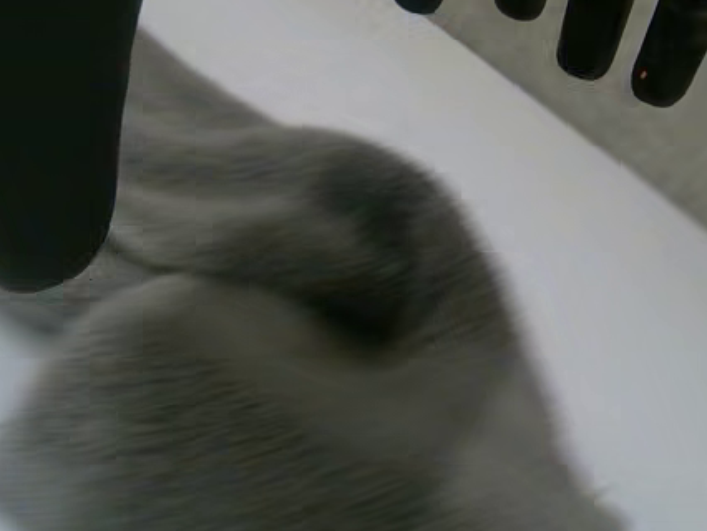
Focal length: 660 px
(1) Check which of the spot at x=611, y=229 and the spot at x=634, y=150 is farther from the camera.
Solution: The spot at x=634, y=150.
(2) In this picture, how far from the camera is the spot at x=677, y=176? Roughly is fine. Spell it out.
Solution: Sixty-one centimetres.
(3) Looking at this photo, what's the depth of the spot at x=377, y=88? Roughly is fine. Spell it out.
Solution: Fifty-one centimetres.
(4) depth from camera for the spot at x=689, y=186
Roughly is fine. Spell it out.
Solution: Sixty-one centimetres.
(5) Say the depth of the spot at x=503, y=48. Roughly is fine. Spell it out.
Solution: Sixty-six centimetres.
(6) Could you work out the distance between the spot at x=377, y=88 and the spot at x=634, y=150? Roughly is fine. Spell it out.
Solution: Twenty-eight centimetres.
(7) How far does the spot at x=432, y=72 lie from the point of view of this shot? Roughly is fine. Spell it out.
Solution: Fifty-eight centimetres.
